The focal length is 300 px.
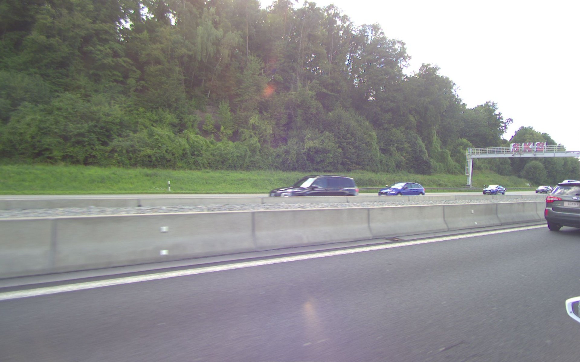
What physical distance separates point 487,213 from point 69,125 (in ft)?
133

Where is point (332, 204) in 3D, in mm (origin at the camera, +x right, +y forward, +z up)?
(1275, 9480, -664)

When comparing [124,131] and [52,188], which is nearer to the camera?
[52,188]

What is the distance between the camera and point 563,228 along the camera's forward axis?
351 inches

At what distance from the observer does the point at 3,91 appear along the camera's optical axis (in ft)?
106

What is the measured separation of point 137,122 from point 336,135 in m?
35.2

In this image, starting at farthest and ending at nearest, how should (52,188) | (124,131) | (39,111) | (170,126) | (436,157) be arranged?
1. (436,157)
2. (170,126)
3. (124,131)
4. (39,111)
5. (52,188)

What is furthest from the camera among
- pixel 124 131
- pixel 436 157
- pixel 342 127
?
pixel 436 157

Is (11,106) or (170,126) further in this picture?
(170,126)

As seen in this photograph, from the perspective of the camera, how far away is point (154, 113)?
141ft

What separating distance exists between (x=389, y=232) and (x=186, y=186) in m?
26.5

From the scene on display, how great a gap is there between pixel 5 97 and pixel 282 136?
133 ft

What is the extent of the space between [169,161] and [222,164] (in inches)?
297

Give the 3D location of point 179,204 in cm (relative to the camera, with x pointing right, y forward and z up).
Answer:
(-304, 801, -54)

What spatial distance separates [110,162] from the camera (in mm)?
36183

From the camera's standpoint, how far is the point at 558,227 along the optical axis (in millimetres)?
8674

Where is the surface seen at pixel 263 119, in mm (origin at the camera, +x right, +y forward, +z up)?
(-5554, 57747, 11852)

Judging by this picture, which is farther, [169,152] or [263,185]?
[169,152]

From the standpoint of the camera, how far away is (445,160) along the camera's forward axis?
3051 inches

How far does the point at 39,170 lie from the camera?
27.4 m

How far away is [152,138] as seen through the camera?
3906cm

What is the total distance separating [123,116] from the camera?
38591 millimetres

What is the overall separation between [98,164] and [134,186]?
1127cm
